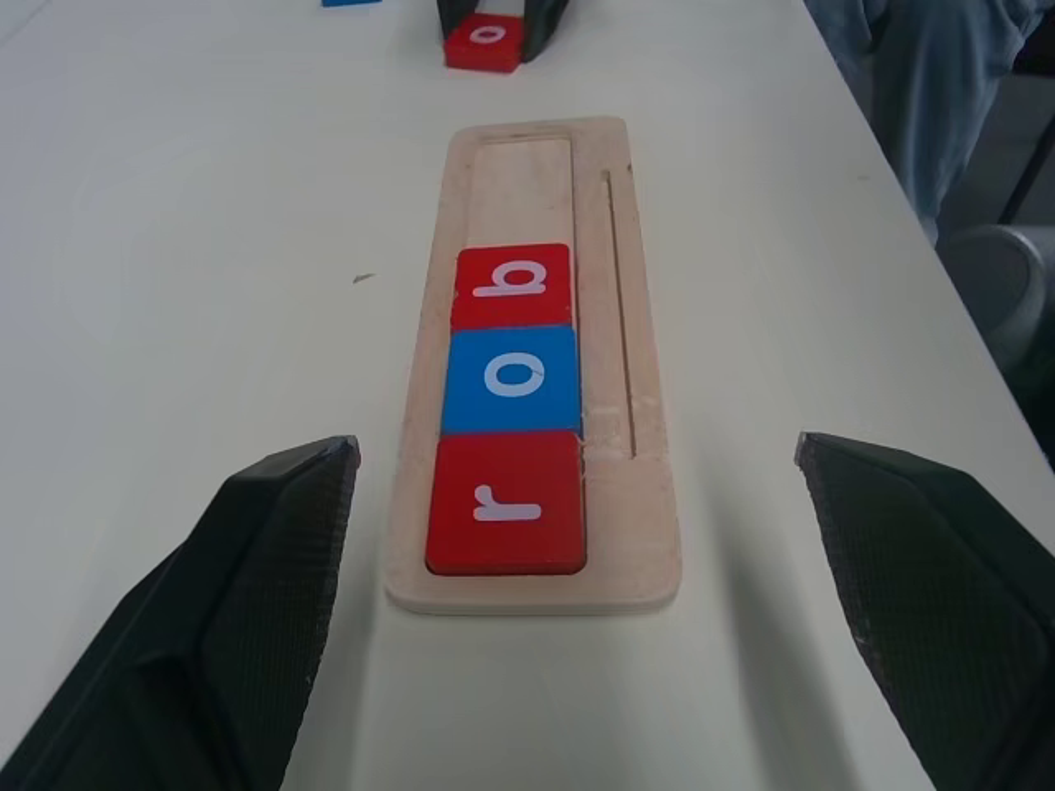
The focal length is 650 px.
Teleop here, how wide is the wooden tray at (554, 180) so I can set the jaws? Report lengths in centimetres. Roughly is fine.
5 centimetres
